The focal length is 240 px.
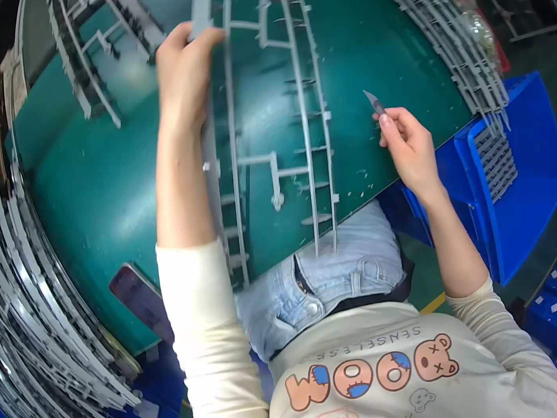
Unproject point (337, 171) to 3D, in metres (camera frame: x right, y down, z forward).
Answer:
(0.083, -0.054, 0.333)

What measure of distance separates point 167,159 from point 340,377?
23.4 cm

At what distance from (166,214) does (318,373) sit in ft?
0.63

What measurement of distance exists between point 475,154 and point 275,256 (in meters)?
0.39

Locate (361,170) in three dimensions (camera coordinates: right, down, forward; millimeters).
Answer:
(119, -56, 333)

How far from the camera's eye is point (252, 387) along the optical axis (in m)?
0.19

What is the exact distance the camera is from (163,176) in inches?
7.63

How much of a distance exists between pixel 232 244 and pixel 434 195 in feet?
0.86

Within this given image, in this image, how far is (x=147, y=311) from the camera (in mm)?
337

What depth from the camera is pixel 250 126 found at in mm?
320

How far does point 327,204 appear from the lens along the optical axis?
338mm

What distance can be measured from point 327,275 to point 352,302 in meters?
0.05

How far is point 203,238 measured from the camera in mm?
221

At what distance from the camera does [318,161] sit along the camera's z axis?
0.33 m

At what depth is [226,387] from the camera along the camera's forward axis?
0.571 feet

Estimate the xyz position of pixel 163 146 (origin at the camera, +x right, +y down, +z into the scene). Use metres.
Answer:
(-0.099, -0.054, 0.186)

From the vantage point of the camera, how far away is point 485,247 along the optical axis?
1.318 feet
